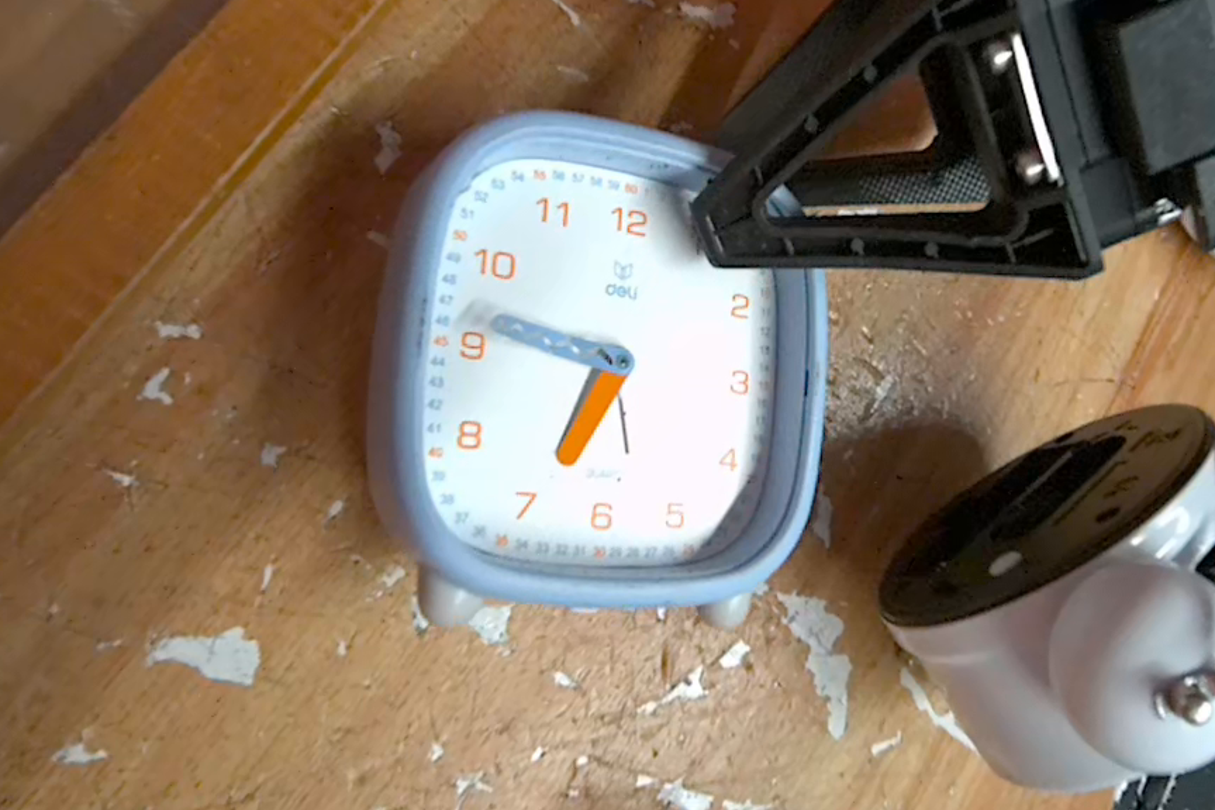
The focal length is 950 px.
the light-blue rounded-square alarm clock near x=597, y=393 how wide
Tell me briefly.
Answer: Roughly 0.092 m.
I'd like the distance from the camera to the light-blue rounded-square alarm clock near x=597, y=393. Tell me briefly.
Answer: About 0.190 m.
